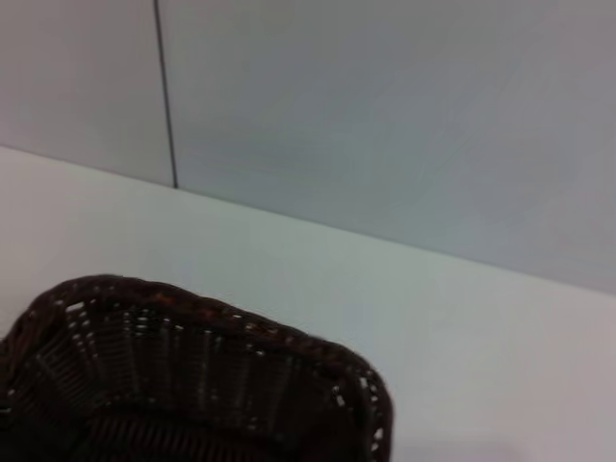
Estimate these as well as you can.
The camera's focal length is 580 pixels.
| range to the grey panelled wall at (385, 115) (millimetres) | 419 |
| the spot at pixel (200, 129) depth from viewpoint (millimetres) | 469 |
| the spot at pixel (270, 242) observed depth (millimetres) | 503 |
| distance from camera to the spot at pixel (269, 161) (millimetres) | 477 |
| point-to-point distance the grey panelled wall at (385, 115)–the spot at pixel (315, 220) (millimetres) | 134 |
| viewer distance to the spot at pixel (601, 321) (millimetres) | 485 |
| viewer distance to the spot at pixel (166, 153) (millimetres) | 498 |
